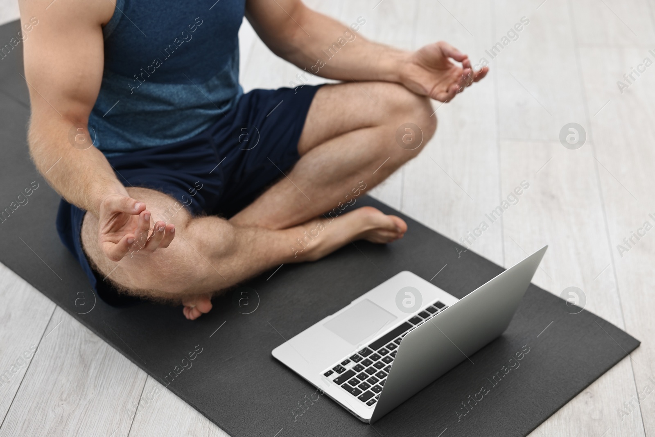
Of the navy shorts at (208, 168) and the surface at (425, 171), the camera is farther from the surface at (425, 171).
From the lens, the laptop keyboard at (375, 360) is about 1.63m away.
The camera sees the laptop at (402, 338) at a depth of 1.55m.
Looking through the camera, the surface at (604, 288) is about 1.83m away.
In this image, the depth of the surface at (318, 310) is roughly 1.76m.
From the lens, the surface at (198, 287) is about 1.67m away.
